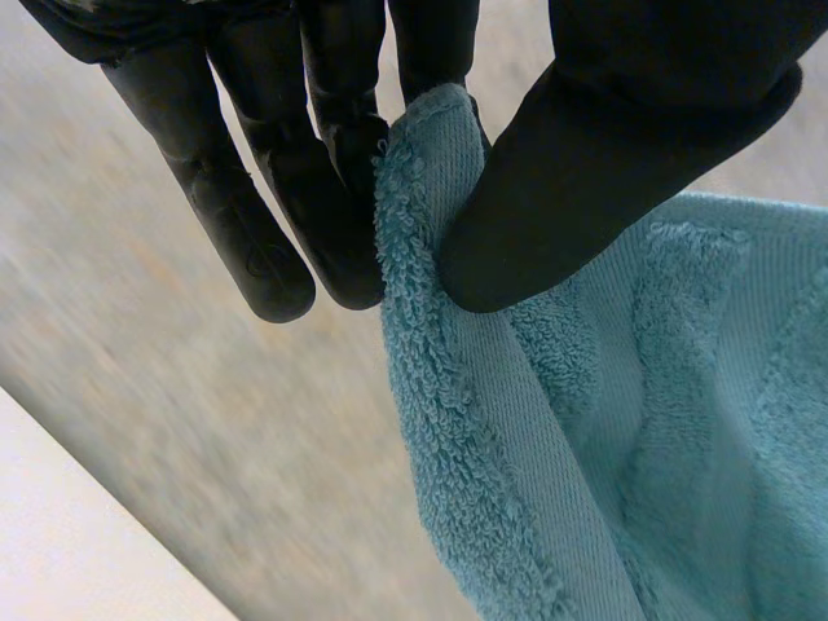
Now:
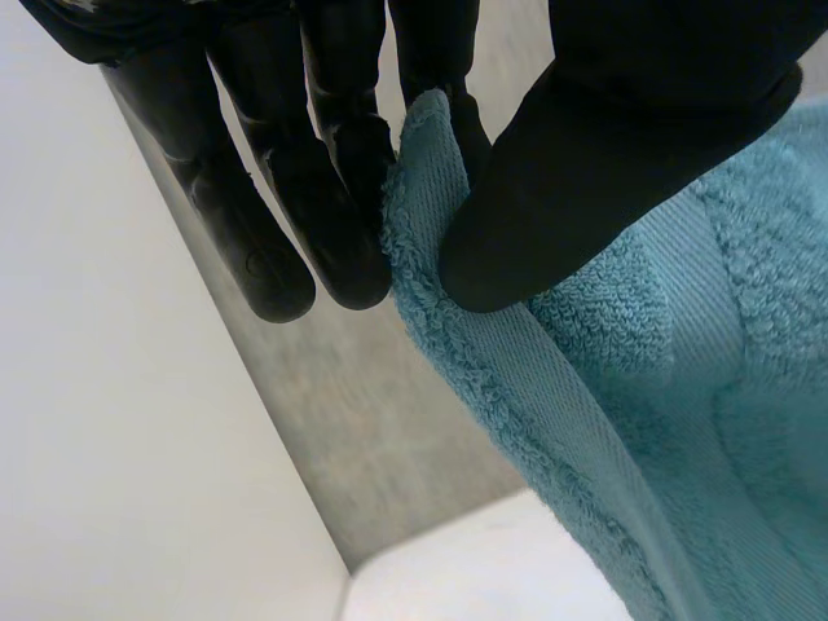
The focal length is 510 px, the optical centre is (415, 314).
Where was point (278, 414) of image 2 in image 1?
[241, 603]
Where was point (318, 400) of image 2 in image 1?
[281, 570]
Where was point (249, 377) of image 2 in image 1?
[193, 577]
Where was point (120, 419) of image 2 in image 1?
out of view
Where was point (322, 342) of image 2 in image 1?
[263, 505]
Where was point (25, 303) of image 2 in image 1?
out of view
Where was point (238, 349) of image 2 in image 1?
[172, 550]
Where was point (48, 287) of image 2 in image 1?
out of view
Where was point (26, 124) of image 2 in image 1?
out of view
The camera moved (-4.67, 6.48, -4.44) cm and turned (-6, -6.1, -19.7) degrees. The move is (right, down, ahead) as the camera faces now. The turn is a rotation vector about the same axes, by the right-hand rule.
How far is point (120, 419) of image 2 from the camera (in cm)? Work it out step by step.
In image 1: out of view, so can't triangulate
Estimated depth: about 41.3 cm
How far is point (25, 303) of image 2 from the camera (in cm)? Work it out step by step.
In image 1: out of view, so can't triangulate
Estimated depth: about 37.5 cm
